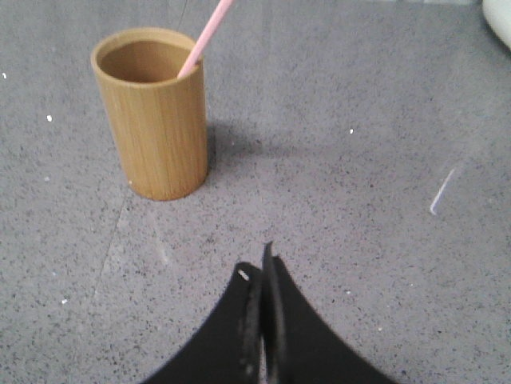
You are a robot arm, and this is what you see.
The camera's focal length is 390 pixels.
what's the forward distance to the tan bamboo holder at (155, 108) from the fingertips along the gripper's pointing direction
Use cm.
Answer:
18.9 cm
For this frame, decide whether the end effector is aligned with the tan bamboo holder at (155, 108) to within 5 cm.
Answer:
no
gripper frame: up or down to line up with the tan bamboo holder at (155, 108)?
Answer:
up
